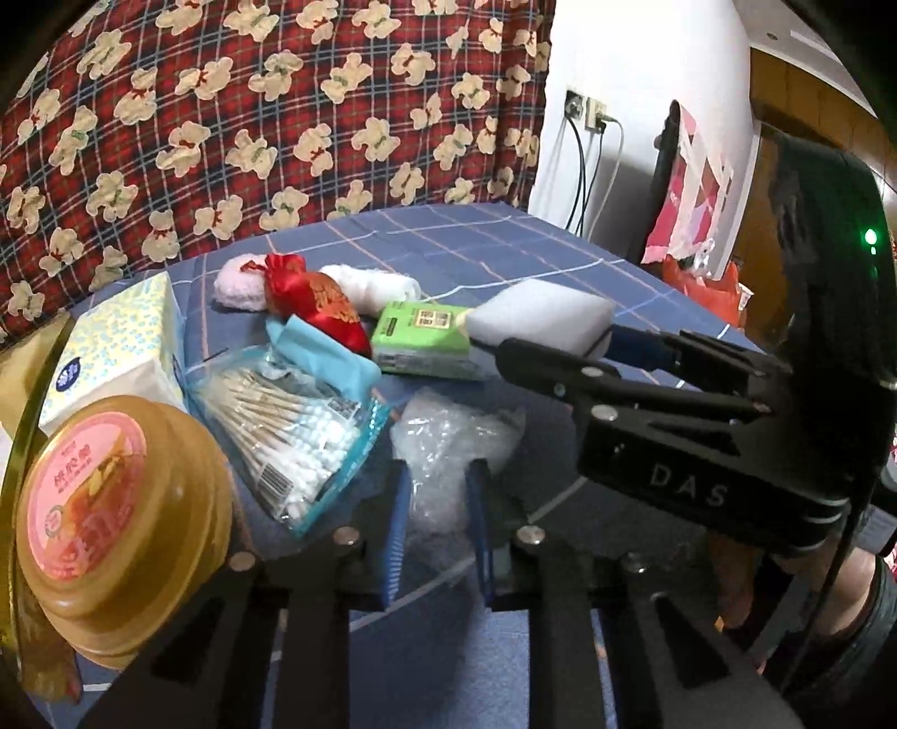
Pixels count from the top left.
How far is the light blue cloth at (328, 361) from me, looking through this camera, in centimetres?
16.4
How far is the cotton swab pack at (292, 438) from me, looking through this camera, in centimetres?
13.5
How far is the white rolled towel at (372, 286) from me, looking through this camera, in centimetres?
23.1
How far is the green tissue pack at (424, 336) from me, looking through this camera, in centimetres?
19.1
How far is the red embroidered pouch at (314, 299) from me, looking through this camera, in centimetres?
17.4
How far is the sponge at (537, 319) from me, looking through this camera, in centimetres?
14.3
